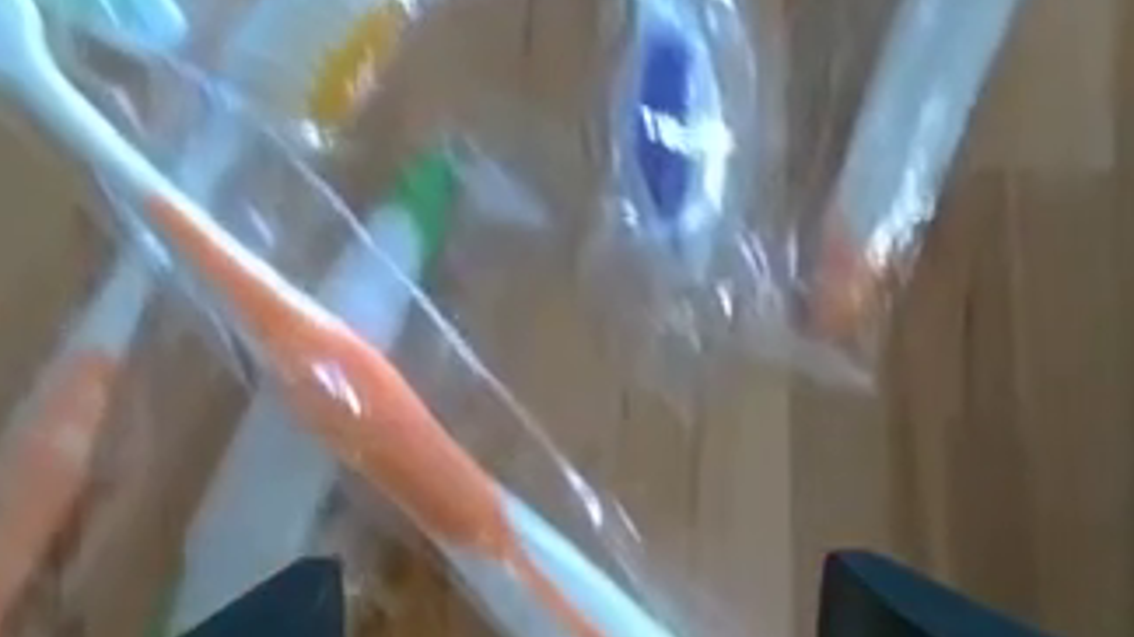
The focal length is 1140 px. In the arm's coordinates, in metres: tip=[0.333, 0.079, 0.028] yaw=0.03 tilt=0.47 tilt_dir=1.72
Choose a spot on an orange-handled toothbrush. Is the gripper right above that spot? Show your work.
Orange-handled toothbrush: pixel (404, 453)
Spot straight below the gripper: (598, 576)
Error right in the picture ≈ -0.023 m
Error up in the picture ≈ 0.015 m
Picture right, in the arm's axes = (cos(yaw), sin(yaw)) = (cos(0.03), sin(0.03)) = (1.000, 0.030)
Picture up, in the arm's axes = (-sin(yaw), cos(yaw)) = (-0.030, 1.000)
Move = error right × picture right + error up × picture up = -0.023 × (1.000, 0.030) + 0.015 × (-0.030, 1.000) = (-0.023, 0.014) m
Target = tip + move = (0.333, 0.079) + (-0.023, 0.014) = (0.310, 0.093) m
Distance to move = √((-0.023)² + 0.014²) = 0.027 m
Lined up (within 0.02 m)? 0.027 ≥ 0.02, so no
